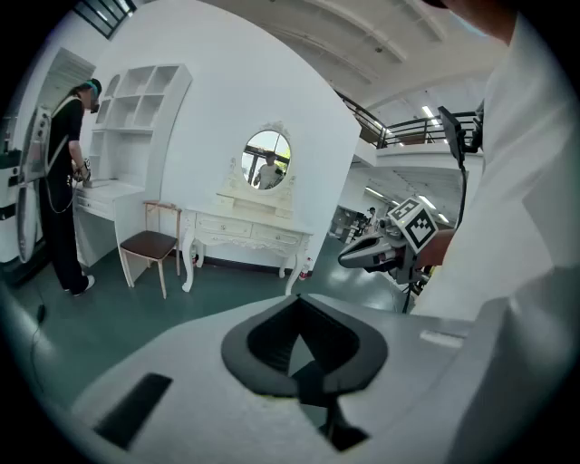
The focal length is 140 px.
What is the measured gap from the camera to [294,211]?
1.578m

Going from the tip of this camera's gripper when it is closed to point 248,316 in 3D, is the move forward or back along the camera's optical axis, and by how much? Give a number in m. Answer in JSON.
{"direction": "back", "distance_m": 0.035}

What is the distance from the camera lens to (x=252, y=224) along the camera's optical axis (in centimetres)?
102.4

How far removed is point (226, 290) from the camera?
124.5 cm

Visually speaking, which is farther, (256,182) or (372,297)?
(372,297)

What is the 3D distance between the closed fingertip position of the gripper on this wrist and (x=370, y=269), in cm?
21.1

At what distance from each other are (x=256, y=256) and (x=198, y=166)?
1.202 metres

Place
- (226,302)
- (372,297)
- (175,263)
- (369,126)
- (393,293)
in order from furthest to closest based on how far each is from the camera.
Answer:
(369,126) → (393,293) → (372,297) → (175,263) → (226,302)

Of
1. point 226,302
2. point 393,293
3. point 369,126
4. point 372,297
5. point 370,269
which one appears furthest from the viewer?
point 369,126

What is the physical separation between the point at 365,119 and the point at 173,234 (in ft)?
17.556

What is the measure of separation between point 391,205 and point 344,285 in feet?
18.156

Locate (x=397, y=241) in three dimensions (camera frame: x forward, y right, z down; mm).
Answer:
(208, 187, 17)

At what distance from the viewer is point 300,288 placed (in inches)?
64.69

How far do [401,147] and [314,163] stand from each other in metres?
3.512

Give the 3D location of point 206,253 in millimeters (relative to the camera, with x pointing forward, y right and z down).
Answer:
(1455, -1024, 256)

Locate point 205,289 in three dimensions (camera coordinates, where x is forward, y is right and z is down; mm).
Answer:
(1140, -849, 563)

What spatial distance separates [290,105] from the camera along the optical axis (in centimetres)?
112.3

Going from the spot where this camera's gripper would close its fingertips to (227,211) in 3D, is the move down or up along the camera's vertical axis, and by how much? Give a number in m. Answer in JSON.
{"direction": "up", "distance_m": 0.216}

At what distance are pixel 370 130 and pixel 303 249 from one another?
15.922ft

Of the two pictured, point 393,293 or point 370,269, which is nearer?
point 370,269

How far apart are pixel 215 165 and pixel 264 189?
1.814ft

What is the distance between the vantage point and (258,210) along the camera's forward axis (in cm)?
135.0

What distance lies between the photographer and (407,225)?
0.607 ft

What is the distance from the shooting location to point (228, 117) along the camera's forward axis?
1021mm

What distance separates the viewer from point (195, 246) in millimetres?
1302

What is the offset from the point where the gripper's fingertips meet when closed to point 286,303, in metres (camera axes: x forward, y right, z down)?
(-0.014, -0.012, 0.000)

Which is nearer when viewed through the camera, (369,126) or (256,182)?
(256,182)
